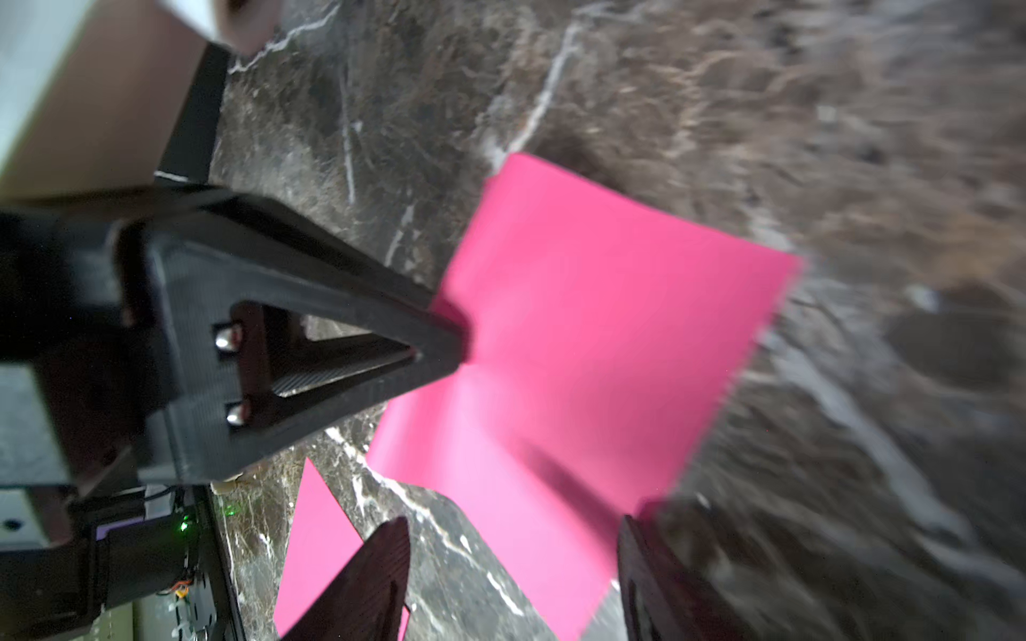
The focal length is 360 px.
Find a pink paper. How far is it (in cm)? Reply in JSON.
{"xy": [611, 303], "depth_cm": 10.5}
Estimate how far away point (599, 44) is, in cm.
11.4
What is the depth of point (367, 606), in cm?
7.0
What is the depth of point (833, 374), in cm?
7.5
